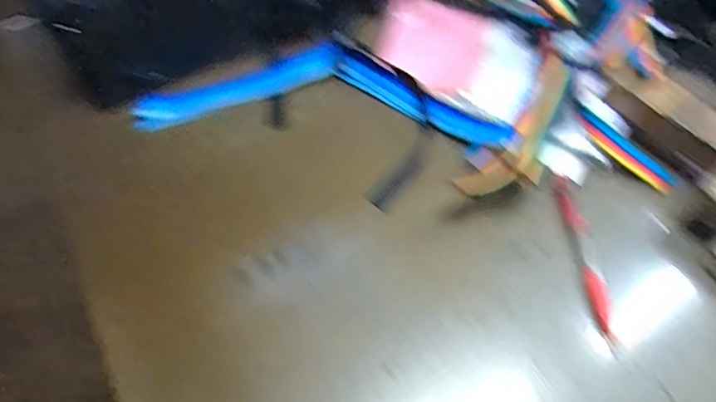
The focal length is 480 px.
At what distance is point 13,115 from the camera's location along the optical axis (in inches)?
17.81

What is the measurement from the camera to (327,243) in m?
0.355

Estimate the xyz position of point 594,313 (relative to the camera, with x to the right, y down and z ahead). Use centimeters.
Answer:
(16.2, 7.7, 32.5)

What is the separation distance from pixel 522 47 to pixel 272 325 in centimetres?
32.7

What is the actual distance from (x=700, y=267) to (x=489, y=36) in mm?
264

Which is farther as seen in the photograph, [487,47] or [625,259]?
[487,47]

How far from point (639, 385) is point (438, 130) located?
9.10 inches

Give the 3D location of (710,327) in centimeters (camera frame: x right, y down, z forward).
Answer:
(23.4, 8.4, 31.5)

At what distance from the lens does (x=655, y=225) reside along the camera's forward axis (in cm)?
34.8

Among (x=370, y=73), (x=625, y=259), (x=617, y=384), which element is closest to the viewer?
(x=617, y=384)

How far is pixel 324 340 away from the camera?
33.1cm

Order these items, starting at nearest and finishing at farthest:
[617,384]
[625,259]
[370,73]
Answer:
1. [617,384]
2. [625,259]
3. [370,73]

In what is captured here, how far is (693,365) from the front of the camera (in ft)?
1.000

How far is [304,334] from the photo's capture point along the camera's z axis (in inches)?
13.02

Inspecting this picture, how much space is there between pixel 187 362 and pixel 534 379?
228 mm

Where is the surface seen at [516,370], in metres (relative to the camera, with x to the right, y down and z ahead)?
(0.104, 0.112, 0.314)

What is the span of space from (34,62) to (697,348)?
1.821ft

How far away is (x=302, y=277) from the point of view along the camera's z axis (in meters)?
0.343

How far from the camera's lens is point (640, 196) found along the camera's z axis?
361 mm

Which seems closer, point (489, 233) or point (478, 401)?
point (478, 401)

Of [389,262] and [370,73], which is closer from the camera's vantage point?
[389,262]

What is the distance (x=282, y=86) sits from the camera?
0.445m

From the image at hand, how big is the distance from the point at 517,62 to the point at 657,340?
25.0cm
